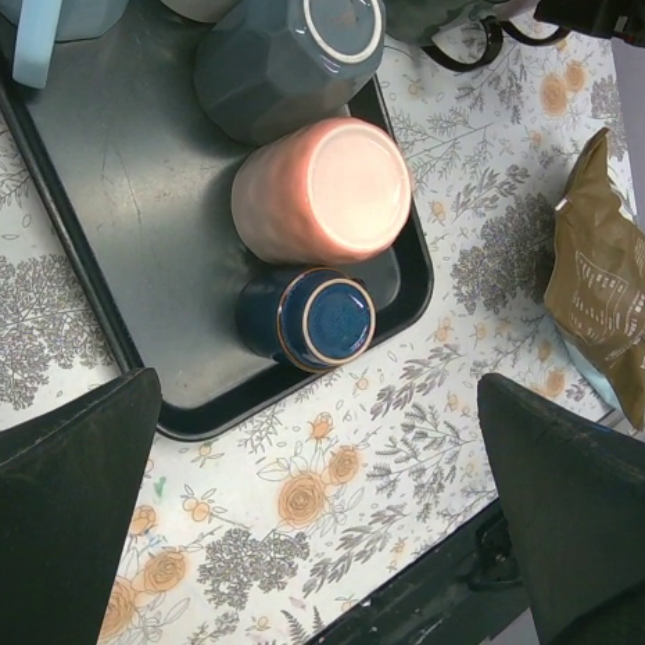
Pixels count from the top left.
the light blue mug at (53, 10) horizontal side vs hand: left
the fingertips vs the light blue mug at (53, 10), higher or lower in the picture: lower
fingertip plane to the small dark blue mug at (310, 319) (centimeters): 11.3
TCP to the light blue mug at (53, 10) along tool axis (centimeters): 18.0
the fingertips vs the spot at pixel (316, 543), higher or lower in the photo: higher
